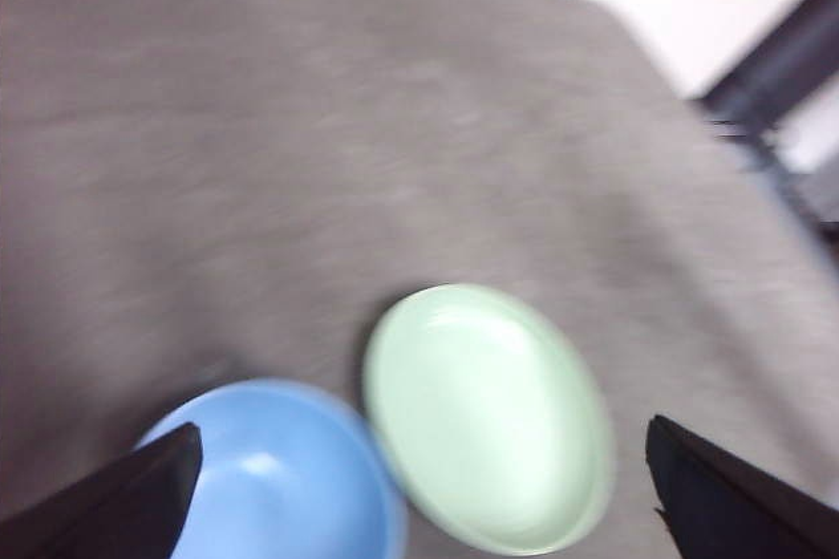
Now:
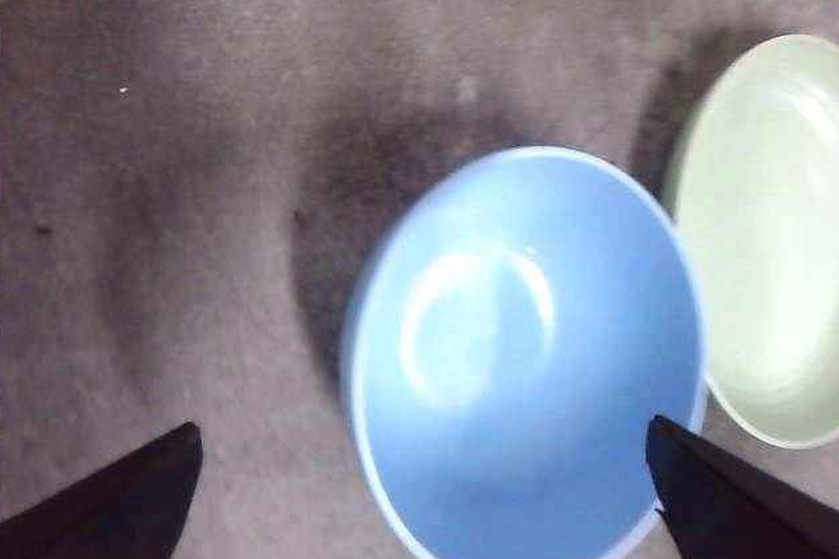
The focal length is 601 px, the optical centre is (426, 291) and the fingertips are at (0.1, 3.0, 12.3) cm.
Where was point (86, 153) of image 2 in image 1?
out of view
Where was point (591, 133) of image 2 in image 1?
[309, 378]
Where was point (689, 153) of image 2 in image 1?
[375, 380]
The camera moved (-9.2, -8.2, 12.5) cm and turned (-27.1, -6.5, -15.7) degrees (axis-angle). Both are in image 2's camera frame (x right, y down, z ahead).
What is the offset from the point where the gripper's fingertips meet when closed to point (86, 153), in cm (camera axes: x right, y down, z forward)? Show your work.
Match in image 1: out of view, so can't triangulate
Depth ≈ 17.8 cm
Right of the camera = (x − centre x) × depth / focal length = (86 − 426) × 17.8 / 601 = -10.1 cm
Down from the camera = (y − centre y) × depth / focal length = (153 − 291) × 17.8 / 601 = -4.1 cm
Offset = (right, down, depth) − fingertips = (-10.1, -4.1, 17.8) − (0.1, 3.0, 12.3) = (-10.2, -7.1, 5.5) cm
Is that point where the fingertips would close? no
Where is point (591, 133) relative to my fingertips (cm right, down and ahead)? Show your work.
Match in image 1: (309, 378)
Lens distortion: small
Without the rotation = (309, 378) rotated by (27.1, 6.5, 15.7) degrees = (395, 62)
Disparity in x = 395 − 591 = -196 px
Pixels from centre = 395 − 426 = -31 px
Depth = (focal length × move right − pixels from centre × move ahead) / disparity = (601 × (-9.2) − (-31) × 12.5) / (-196) = (-5529.2 − (-387.5)) / (-196) = -5141.7 / (-196) = 26.2 cm
Right of the camera = (x − centre x) × depth / focal length = (591 − 426) × 26.2 / 601 = 7.2 cm
Down from the camera = (y − centre y) × depth / focal length = (133 − 291) × 26.2 / 601 = -6.9 cm
Offset = (right, down, depth) − fingertips = (7.2, -6.9, 26.2) − (0.1, 3.0, 12.3) = (7.1, -9.9, 13.9) cm
Is that point where the fingertips would close? no
